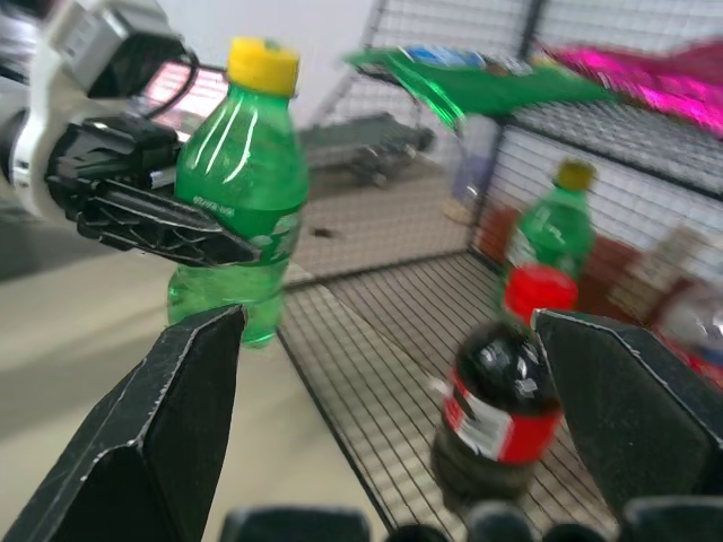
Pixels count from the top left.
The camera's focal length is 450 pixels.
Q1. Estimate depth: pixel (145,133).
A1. About 21.5 cm from the camera.

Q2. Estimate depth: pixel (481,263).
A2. About 50.7 cm from the camera.

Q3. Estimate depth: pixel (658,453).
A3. About 6.4 cm from the camera.

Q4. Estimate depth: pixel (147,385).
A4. About 6.3 cm from the camera.

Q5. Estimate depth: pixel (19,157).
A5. About 19.3 cm from the camera.

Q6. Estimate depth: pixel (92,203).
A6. About 19.7 cm from the camera.

